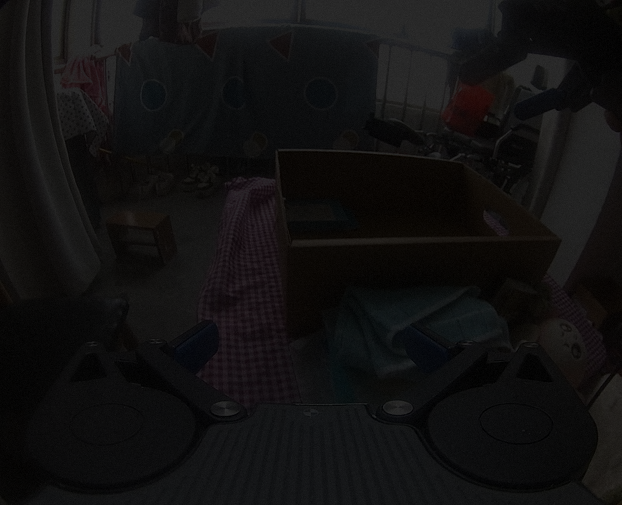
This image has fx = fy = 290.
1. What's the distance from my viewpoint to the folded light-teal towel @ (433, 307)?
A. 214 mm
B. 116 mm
A.
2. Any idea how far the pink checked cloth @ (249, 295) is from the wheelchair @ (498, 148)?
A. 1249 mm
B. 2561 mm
A.
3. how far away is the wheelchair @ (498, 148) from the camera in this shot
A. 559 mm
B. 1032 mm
B.
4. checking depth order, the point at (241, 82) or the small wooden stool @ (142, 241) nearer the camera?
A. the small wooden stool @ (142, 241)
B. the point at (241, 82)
A.
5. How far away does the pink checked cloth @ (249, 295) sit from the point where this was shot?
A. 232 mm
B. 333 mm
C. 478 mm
B.
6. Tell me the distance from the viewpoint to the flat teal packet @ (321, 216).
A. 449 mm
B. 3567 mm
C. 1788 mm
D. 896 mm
A.
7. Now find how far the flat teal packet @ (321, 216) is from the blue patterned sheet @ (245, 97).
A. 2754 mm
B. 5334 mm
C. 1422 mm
C.
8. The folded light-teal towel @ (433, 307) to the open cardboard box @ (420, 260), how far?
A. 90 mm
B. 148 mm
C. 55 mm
C.
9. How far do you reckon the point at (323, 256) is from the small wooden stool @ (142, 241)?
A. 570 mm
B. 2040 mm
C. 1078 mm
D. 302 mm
C.
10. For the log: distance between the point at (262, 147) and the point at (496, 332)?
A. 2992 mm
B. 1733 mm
B.
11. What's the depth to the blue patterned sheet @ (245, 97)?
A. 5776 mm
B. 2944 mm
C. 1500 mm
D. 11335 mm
C.
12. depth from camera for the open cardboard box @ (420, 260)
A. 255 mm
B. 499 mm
A.
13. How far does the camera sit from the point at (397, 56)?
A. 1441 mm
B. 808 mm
A.
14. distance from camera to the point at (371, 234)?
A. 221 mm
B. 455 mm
B.
